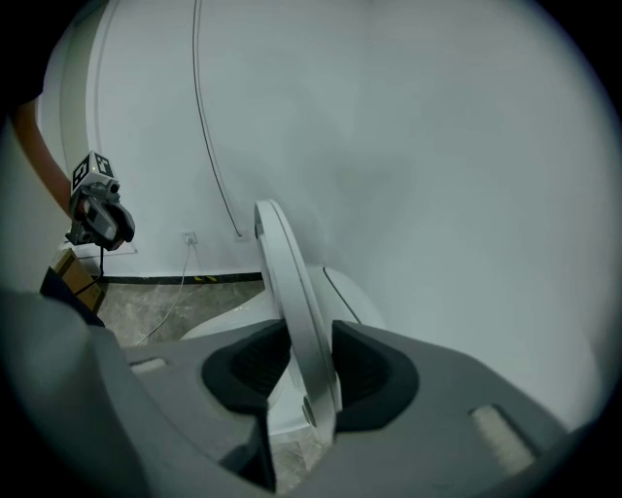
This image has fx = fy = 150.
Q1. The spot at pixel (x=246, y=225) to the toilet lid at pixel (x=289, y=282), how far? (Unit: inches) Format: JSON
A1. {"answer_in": 33.8}

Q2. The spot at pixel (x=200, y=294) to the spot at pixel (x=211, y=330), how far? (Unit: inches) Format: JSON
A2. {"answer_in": 28.5}

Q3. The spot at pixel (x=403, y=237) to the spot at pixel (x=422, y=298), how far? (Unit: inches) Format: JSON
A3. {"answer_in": 8.1}

